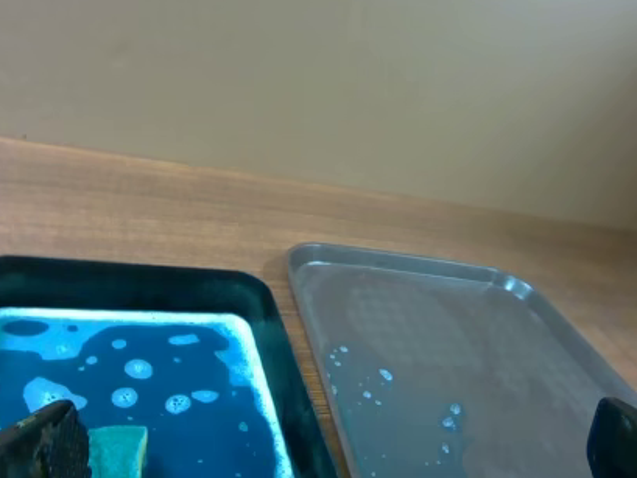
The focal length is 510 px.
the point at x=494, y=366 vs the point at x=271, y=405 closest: the point at x=271, y=405
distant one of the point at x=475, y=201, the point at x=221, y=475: the point at x=475, y=201
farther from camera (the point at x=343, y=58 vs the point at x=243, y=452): the point at x=343, y=58
